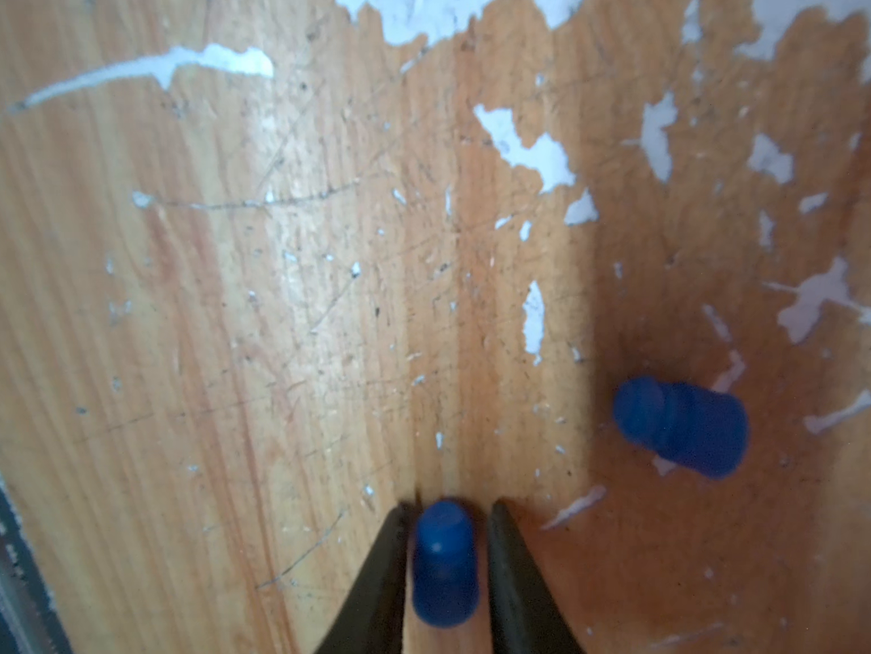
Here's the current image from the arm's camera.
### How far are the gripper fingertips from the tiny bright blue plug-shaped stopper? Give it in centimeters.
1.1 cm

